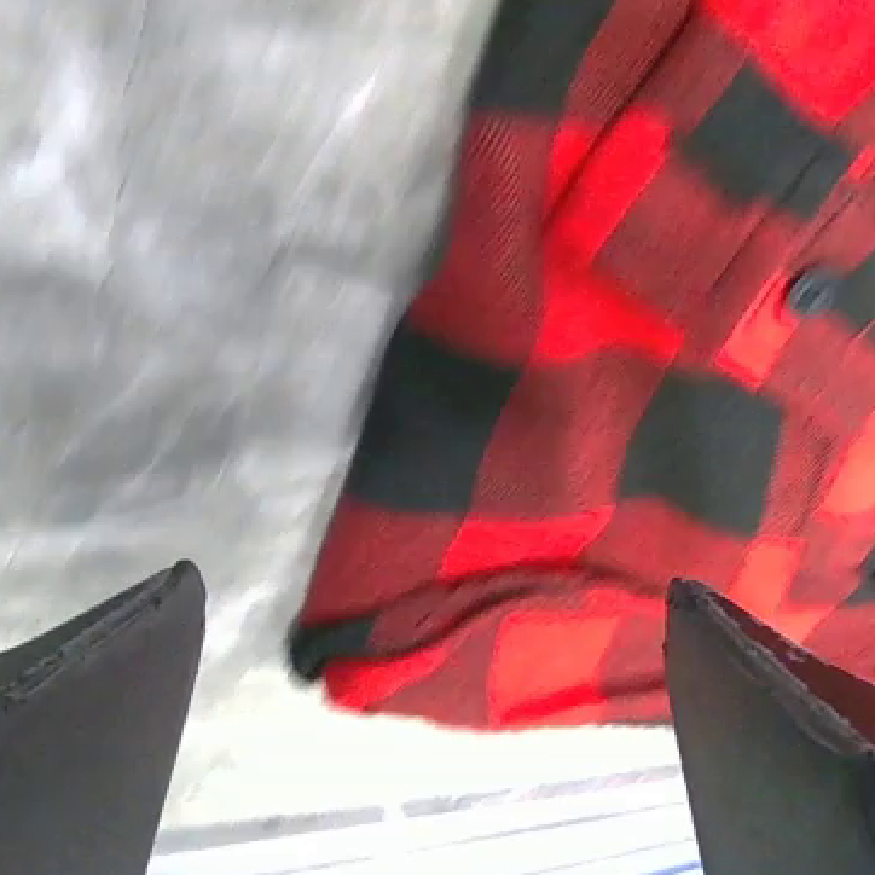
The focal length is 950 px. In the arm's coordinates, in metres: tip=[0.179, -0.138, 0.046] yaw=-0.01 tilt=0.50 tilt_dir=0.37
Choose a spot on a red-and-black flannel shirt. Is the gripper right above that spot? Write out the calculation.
Red-and-black flannel shirt: pixel (835, 293)
Where the gripper would land: (345, 455)
Offset right in the picture ≈ 0.096 m
Offset up in the picture ≈ 0.020 m
Picture right, in the arm's axes = (cos(yaw), sin(yaw)) = (cos(-0.01), sin(-0.01)) = (1.000, -0.010)
Picture up, in the arm's axes = (-sin(yaw), cos(yaw)) = (0.010, 1.000)
Move = offset right · picture right + offset up · picture up = 0.096 · (1.000, -0.010) + 0.020 · (0.010, 1.000) = (0.096, 0.019) m
Target = tip + move = (0.179, -0.138) + (0.096, 0.019) = (0.275, -0.119) m
Distance to move = √(0.096² + 0.019²) = 0.098 m
Lined up (within 0.02 m)? 0.098 ≥ 0.02, so no
